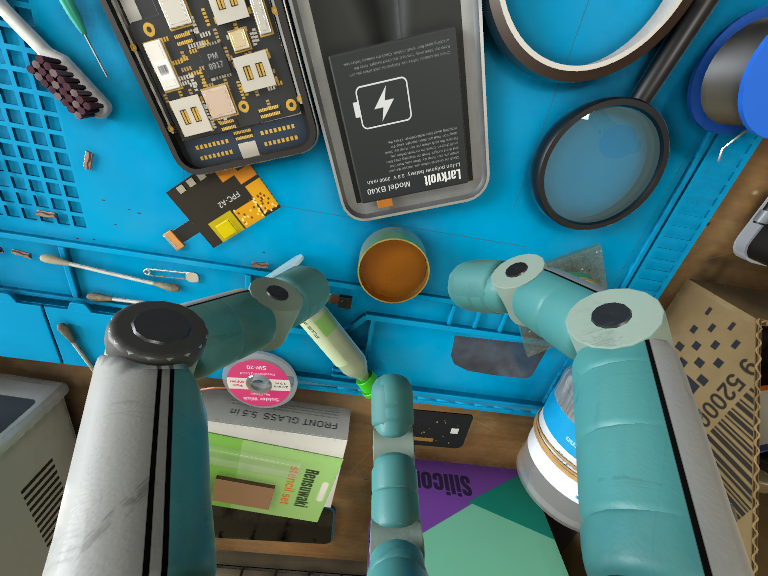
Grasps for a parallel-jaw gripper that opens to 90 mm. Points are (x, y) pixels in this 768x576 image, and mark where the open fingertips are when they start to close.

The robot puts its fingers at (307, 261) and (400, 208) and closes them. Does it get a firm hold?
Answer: No

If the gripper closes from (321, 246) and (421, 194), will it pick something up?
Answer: No

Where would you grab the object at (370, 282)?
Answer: [[340, 264], [446, 257]]

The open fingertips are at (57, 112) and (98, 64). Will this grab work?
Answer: Yes

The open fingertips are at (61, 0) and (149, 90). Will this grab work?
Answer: No

